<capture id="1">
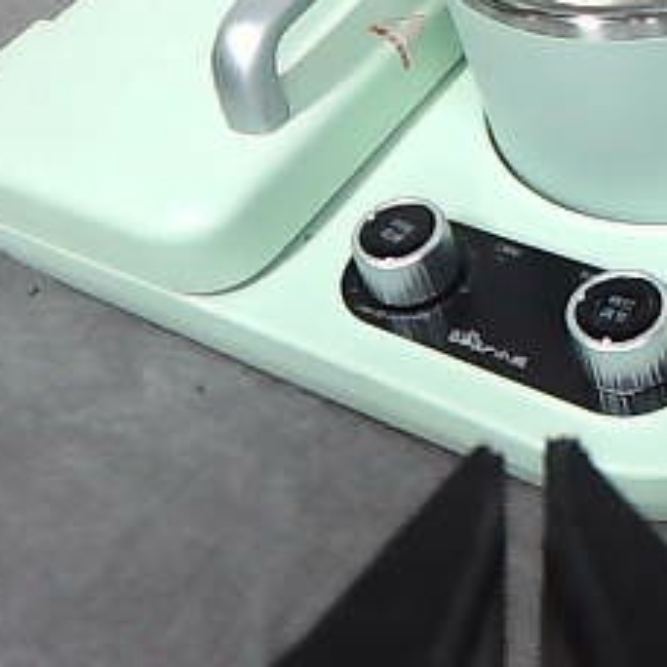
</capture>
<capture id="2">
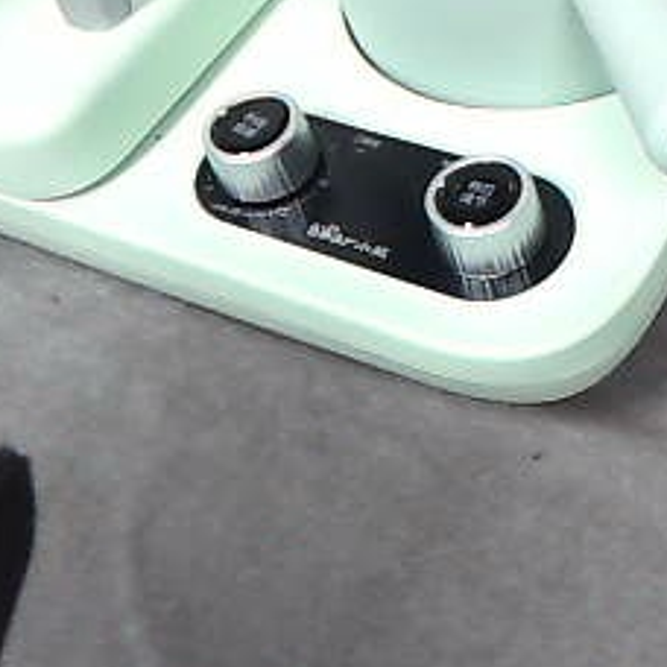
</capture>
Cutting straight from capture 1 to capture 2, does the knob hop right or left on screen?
left
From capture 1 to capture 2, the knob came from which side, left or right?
right
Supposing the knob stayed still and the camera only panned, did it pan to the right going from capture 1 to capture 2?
yes
